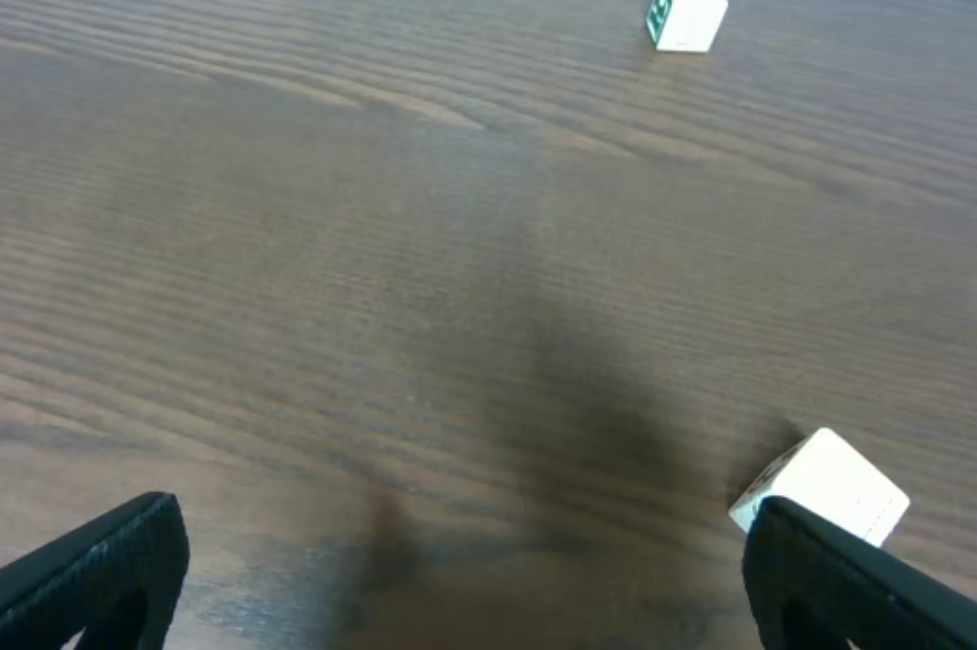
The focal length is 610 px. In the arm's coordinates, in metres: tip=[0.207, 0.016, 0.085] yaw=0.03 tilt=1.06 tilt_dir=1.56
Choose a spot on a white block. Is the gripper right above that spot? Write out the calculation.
White block: pixel (819, 485)
Going straight down, the gripper lands at: (430, 621)
Offset right in the picture ≈ 0.109 m
Offset up in the picture ≈ 0.032 m
Picture right, in the arm's axes = (cos(yaw), sin(yaw)) = (cos(0.03), sin(0.03)) = (1.000, 0.030)
Picture up, in the arm's axes = (-sin(yaw), cos(yaw)) = (-0.030, 1.000)
Move = offset right × picture right + offset up × picture up = 0.109 × (1.000, 0.030) + 0.032 × (-0.030, 1.000) = (0.108, 0.035) m
New position = tip + move = (0.207, 0.016) + (0.108, 0.035) = (0.315, 0.051) m
Length of the move = √(0.108² + 0.035²) = 0.114 m
Lined up (within 0.02 m)? 0.114 ≥ 0.02, so no
